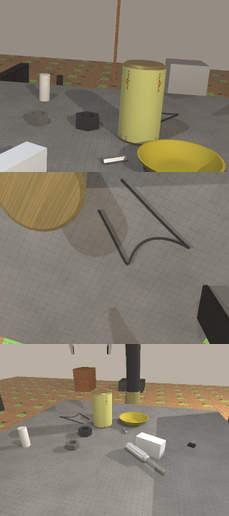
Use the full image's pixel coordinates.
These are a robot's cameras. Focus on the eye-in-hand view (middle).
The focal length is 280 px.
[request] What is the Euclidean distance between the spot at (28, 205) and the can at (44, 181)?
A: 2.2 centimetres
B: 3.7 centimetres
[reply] A
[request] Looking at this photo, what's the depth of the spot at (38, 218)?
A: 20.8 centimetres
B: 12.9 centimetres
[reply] A
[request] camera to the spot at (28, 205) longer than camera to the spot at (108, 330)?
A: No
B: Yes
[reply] A
